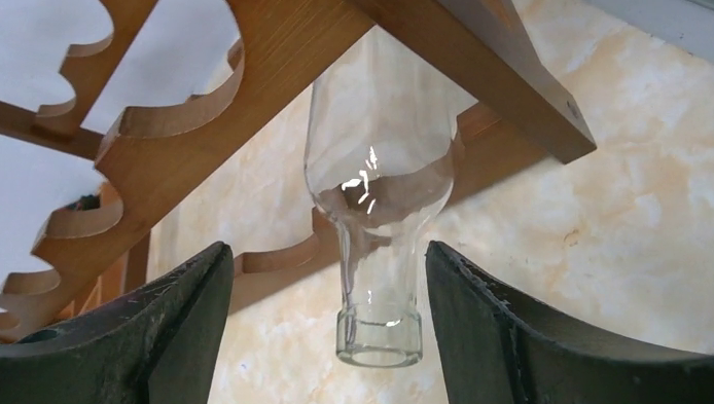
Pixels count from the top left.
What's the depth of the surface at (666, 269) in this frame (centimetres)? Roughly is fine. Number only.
16
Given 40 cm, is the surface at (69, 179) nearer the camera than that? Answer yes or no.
no
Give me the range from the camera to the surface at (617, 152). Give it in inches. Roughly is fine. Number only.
7
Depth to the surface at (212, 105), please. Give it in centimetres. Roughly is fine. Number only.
15
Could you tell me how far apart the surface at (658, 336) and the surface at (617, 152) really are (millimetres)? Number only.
70
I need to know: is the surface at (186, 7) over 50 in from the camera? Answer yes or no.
no
